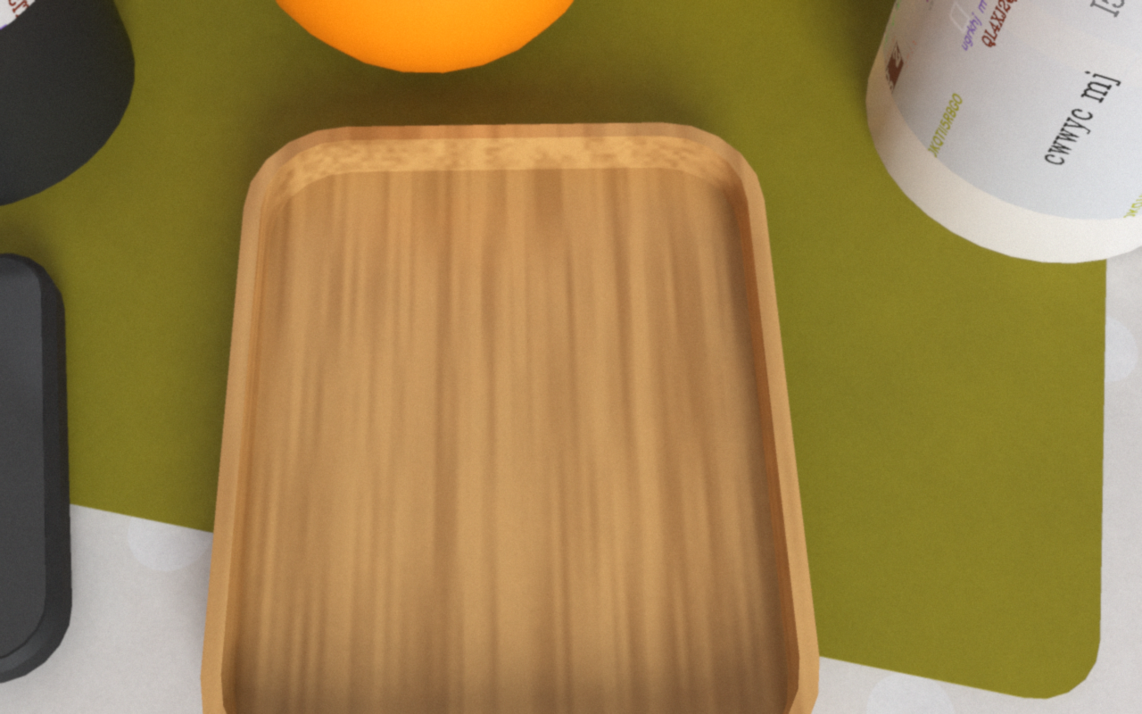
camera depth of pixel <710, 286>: 23.7 cm
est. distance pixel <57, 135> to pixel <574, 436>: 11.0 cm
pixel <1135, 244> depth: 24.4 cm
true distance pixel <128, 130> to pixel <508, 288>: 8.3 cm
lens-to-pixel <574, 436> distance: 22.3 cm
